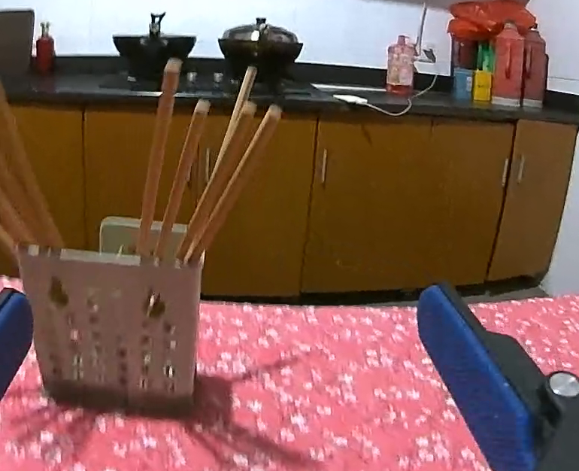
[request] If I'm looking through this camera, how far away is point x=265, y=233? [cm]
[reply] Maybe 159.1 cm.
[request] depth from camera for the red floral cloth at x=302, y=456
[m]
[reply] I'd say 0.327 m.
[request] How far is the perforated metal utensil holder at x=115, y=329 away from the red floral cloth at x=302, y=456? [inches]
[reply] Around 6.6 in, point to point.
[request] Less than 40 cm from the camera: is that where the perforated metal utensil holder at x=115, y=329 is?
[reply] Yes.
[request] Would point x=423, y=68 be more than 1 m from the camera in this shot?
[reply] Yes.
